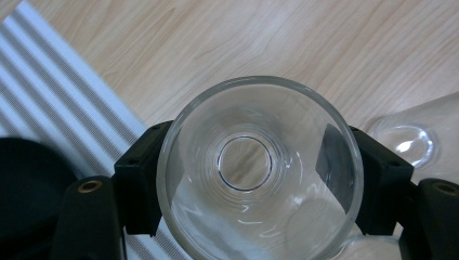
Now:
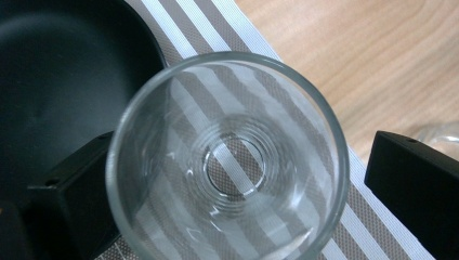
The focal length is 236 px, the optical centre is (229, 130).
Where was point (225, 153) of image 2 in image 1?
[153, 245]
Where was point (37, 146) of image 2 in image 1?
out of view
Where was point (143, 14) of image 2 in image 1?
[78, 143]
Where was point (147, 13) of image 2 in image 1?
[81, 142]
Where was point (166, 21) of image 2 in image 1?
[96, 146]
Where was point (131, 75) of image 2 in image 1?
hidden
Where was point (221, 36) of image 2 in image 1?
hidden
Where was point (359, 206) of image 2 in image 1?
out of view
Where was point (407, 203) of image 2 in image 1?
on the gripper
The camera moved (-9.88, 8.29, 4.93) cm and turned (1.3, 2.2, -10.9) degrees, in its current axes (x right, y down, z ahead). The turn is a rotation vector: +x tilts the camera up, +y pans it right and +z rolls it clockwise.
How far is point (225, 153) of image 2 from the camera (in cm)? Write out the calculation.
Match in image 1: (153, 245)
Lens distortion: small
Without the rotation = (153, 245) rotated by (-1.3, -2.2, 10.9) degrees = (120, 236)
Shift in x = 120 - 225 = -105 px
Pixels from centre = 120 - 229 = -109 px
Depth = (focal length × move right - pixels from centre × move ahead) / shift = (236 × (-9.88) - (-109) × 4.93) / (-105) = (-2331.68 - (-537.37)) / (-105) = -1794.31 / (-105) = 17.1 cm
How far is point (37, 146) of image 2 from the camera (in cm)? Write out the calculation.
Match in image 1: out of view, so can't triangulate
Depth ≈ 17.4 cm
